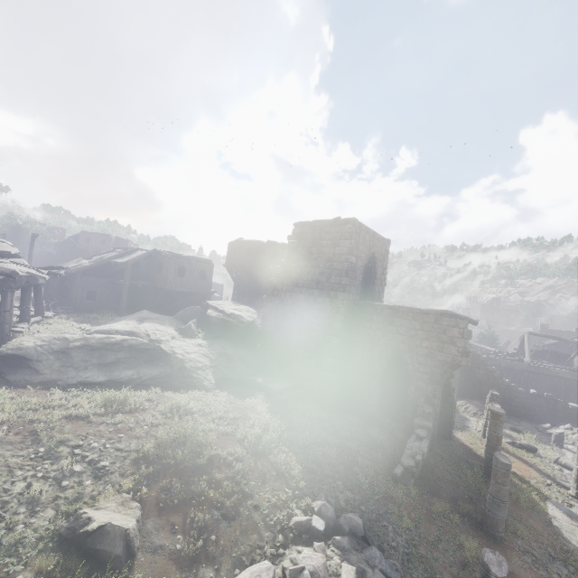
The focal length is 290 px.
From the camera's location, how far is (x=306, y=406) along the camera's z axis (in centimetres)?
1411

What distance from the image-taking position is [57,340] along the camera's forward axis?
12.9 metres

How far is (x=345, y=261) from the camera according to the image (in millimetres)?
16109

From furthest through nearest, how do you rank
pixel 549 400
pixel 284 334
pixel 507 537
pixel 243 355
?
pixel 549 400 → pixel 284 334 → pixel 243 355 → pixel 507 537

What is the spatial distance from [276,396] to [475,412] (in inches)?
708

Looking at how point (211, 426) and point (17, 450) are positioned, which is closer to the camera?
point (17, 450)

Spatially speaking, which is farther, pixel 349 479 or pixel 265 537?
pixel 349 479

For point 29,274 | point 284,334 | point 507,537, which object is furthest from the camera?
point 284,334

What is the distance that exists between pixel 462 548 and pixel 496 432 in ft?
18.2

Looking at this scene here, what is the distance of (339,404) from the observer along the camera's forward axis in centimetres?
1662

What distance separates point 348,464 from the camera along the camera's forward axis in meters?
10.6

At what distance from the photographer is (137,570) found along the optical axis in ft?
19.3

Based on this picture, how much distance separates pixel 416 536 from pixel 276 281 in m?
13.8

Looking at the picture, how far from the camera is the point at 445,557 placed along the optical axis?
8188mm

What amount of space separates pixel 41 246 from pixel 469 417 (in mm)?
78002

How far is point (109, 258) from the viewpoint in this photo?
24.5 m

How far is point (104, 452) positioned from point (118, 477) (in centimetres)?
97

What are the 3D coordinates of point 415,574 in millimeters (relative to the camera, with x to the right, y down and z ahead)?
(3307, 7449, 7531)

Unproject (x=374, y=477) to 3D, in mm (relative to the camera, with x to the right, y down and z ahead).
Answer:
(3071, 6775, 10398)

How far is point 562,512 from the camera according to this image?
1190 centimetres

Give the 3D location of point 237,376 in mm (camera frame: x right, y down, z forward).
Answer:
(-3032, 5089, 16875)

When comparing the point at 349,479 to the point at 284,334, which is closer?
the point at 349,479

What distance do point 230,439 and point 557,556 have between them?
11.4 metres
